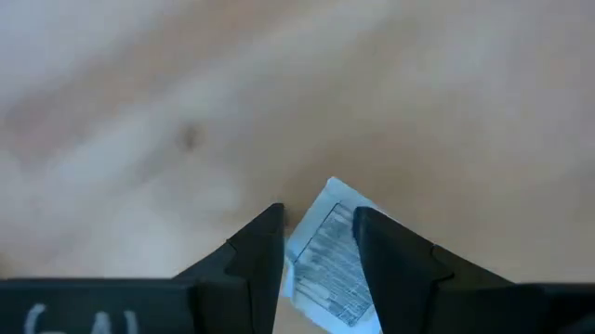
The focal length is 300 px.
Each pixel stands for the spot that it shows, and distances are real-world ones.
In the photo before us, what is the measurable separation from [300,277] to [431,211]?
5.3 cm

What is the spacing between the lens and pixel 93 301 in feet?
0.11

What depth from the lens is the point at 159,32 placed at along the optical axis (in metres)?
0.10

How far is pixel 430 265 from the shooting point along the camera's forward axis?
0.07 meters

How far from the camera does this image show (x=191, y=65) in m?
0.10

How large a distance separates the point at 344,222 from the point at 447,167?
0.04 meters

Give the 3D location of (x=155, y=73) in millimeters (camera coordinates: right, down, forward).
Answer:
(-47, -32, 98)

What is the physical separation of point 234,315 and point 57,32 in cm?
10.9

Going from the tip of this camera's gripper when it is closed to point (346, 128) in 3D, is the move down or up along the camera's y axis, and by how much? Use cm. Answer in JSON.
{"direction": "up", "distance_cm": 3.3}

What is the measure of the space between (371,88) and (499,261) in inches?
3.06

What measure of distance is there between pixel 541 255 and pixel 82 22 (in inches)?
6.87

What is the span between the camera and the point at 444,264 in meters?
0.07

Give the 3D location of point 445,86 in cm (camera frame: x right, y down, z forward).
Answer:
(4.6, -2.6, 9.3)

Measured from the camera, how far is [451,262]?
6.6cm

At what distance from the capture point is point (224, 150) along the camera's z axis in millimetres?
104

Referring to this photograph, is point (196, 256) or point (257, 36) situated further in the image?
point (196, 256)

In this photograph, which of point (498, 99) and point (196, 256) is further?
point (196, 256)

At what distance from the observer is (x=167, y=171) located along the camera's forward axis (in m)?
0.11

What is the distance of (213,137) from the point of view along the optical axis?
0.10m

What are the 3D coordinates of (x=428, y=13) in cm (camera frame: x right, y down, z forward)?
(3.8, -4.6, 8.8)

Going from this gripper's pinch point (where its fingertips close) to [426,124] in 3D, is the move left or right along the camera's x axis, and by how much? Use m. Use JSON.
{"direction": "right", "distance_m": 0.031}

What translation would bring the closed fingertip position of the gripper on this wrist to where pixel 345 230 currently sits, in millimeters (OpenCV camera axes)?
(6, 3, -2)

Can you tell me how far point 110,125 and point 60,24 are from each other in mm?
34

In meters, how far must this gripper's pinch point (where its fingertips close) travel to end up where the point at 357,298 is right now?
0.03
